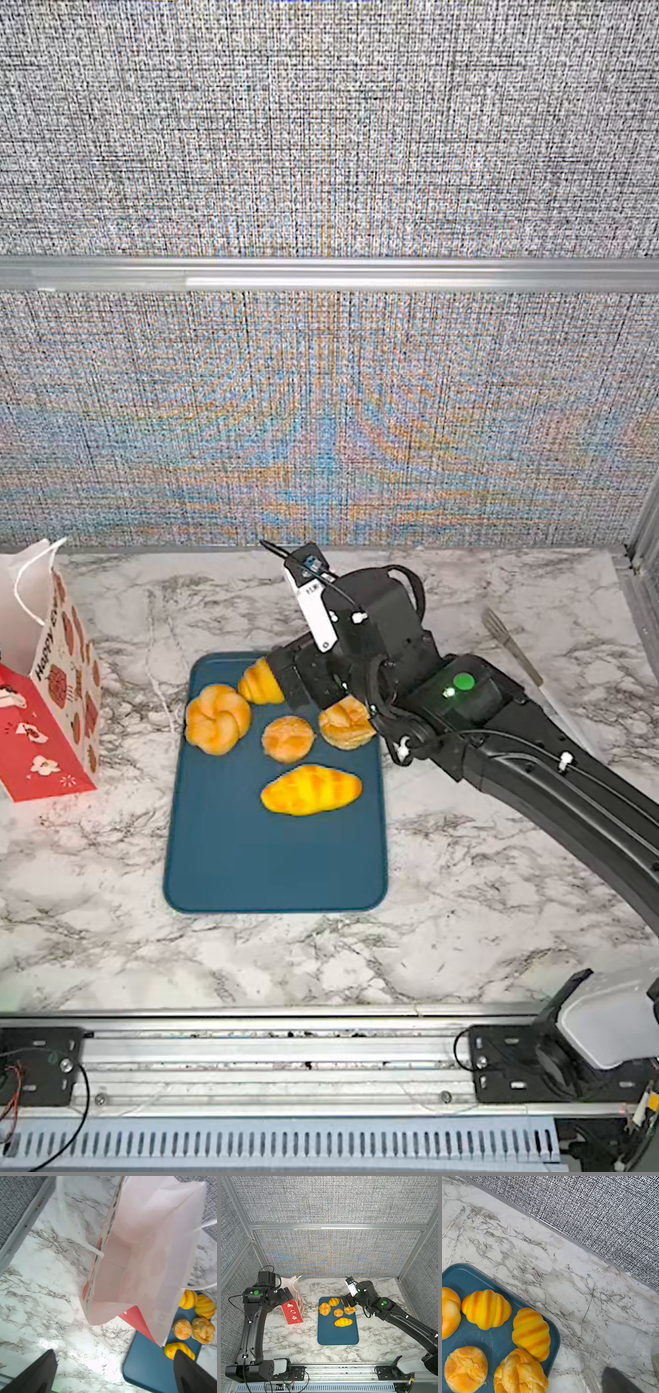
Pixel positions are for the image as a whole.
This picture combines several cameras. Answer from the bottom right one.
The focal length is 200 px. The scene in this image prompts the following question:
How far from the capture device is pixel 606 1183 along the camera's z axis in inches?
18.32

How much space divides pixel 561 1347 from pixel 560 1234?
0.933ft

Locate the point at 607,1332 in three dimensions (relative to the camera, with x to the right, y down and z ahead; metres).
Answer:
(0.113, 0.092, 0.466)

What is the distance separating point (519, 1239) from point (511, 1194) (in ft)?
0.50

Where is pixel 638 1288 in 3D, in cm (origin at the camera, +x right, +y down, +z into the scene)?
(20.4, 0.7, 55.2)

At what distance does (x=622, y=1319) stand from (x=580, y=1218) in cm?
24.9

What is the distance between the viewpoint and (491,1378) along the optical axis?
334mm

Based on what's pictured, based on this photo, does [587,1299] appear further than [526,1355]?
Yes

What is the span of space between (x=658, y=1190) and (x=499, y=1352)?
0.43m

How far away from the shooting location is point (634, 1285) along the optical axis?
0.55 meters

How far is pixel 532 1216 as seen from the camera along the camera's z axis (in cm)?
55.8

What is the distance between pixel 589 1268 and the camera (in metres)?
0.53

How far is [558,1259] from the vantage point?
20.11 inches

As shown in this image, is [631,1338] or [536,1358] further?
[631,1338]

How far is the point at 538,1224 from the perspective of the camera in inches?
21.47

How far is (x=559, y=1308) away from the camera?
45.1cm

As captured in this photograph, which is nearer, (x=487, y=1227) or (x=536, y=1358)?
(x=536, y=1358)
